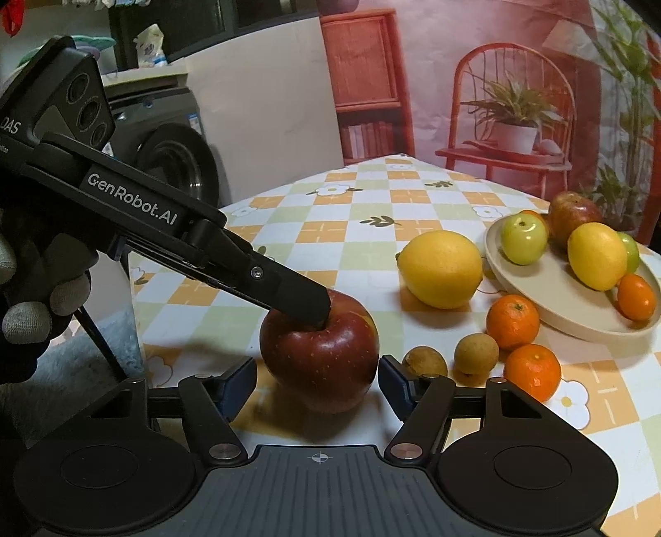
Roughly how far is point <349, 146> from point <201, 347> in the actual scene?
a) 180 centimeters
b) 119 centimeters
c) 273 centimeters
d) 79 centimeters

d) 79 centimeters

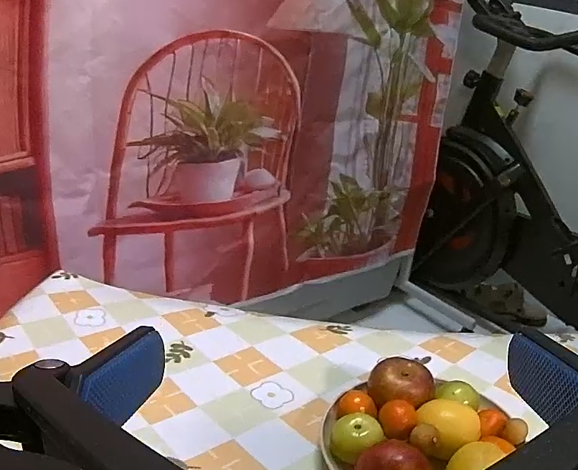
Roughly how far is point <269, 199> from point <49, 189> in the actual scene?
a) 69 centimeters
b) 49 centimeters

b) 49 centimeters

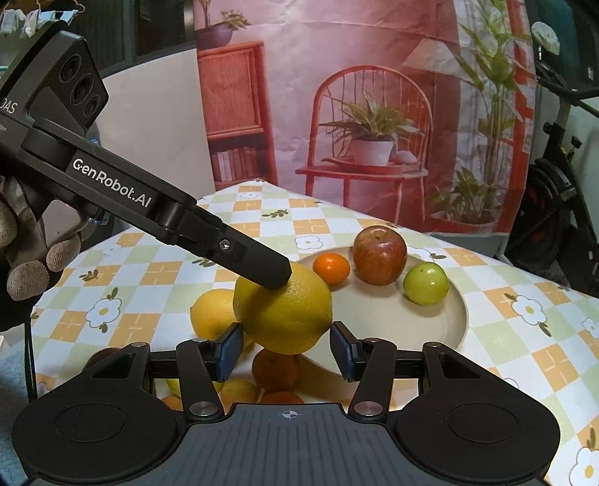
Roughly how far is point <447, 187> from point <199, 220> in the actual scene?
a) 438 centimeters
b) 212 centimeters
c) 103 centimeters
d) 903 centimeters

c) 103 centimeters

